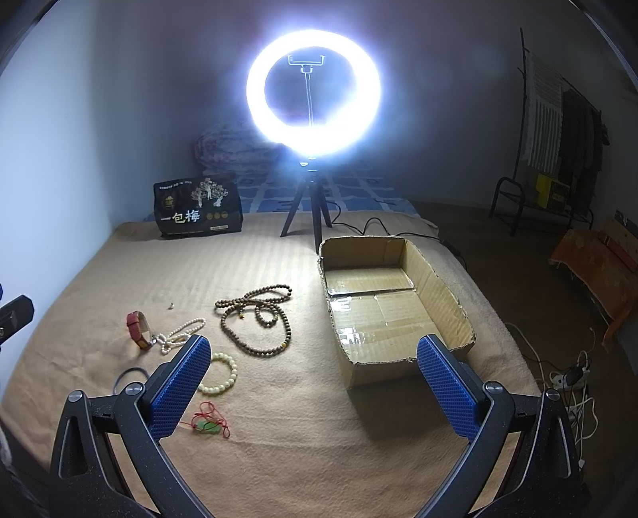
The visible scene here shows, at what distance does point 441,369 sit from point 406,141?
5.958ft

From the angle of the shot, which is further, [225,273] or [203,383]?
[225,273]

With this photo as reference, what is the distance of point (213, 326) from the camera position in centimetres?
34.3

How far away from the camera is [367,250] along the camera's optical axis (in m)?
0.450

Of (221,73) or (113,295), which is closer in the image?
(113,295)

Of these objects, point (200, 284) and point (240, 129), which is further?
point (240, 129)

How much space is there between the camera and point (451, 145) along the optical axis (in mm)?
1466

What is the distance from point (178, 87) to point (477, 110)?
1.973m

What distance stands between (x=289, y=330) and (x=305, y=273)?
0.482 feet

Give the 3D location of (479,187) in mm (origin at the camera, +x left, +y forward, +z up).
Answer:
(-1357, 1609, 636)

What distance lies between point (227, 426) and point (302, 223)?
518 millimetres

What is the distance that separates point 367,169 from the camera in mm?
1281

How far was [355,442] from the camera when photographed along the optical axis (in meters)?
0.206

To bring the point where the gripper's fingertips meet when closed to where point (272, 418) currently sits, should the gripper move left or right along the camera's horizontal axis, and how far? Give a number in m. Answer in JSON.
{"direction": "left", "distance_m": 0.047}

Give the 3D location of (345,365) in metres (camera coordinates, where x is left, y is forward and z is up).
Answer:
(-0.034, 0.255, -0.111)

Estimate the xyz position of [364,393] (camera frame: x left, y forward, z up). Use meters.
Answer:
(-0.060, 0.257, -0.152)

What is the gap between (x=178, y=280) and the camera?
0.435 meters

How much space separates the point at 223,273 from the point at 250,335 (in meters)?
0.173

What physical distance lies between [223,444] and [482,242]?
1578 mm

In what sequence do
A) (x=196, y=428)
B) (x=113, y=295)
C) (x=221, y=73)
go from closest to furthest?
(x=196, y=428)
(x=113, y=295)
(x=221, y=73)

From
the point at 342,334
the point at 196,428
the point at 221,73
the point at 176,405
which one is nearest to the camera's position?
the point at 176,405

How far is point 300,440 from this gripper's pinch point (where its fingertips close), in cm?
16.9

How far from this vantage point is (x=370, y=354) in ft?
0.979

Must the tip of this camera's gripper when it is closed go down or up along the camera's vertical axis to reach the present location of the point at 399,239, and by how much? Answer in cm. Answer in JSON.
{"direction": "up", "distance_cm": 8.5}

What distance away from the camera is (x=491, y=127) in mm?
1312

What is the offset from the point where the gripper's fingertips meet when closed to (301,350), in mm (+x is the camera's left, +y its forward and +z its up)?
(18, 183, -77)

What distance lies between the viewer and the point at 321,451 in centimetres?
19.9
